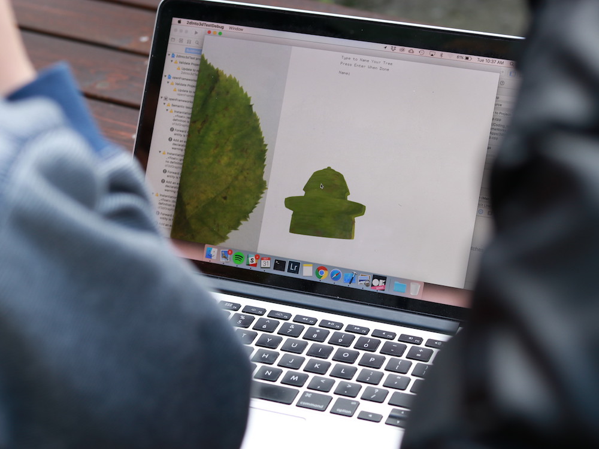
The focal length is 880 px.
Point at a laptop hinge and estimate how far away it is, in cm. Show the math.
Location: (337, 306)
Endpoints: (209, 281), (457, 327)
Span in the image = √((457 − 209)² + (327 − 281)²) = 252 px
Actual span ≈ 19.5 cm
Depth = focal length × actual span ÷ span in the image = 880 × 19.5 ÷ 252 = 68.1 cm
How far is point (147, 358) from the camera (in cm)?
39.9
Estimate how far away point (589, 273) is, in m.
0.338
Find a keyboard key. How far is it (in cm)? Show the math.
Location: (273, 393)
Endpoints: (251, 388), (295, 396)
Span in the image = √((295 − 251)² + (396 − 388)²) = 45 px
Actual span ≈ 3.1 cm
Depth = focal length × actual span ÷ span in the image = 880 × 3.1 ÷ 45 = 60.6 cm
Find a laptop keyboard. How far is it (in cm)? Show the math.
Location: (332, 361)
Endpoints: (237, 334), (420, 381)
Span in the image = √((420 − 237)² + (381 − 334)²) = 189 px
Actual span ≈ 13.6 cm
Depth = focal length × actual span ÷ span in the image = 880 × 13.6 ÷ 189 = 63.3 cm
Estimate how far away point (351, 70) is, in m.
0.689
